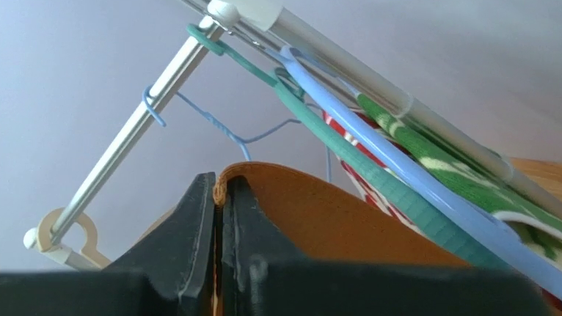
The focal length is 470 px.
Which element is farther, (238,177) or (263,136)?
(263,136)

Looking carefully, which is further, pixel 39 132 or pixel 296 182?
pixel 39 132

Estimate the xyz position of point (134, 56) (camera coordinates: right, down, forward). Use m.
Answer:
(-0.259, -0.179, 0.804)

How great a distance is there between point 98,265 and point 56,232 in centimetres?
11.4

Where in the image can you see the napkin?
(371, 229)

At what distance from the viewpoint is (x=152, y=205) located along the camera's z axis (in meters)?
0.826

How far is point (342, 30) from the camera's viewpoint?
2.151ft

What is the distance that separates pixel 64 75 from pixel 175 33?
0.687 ft

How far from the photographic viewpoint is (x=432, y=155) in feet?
1.224

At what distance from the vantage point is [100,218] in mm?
796

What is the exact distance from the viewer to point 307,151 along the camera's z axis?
3.056ft

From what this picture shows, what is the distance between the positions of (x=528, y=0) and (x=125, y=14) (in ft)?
2.021

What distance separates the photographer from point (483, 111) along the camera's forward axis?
0.686 metres

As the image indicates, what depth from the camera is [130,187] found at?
0.807 m

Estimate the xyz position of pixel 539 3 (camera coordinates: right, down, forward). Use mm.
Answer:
(216, -131, 420)

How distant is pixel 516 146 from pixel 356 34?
300mm

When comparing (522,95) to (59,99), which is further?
(59,99)

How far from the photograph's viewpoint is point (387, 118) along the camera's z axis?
39.9 centimetres
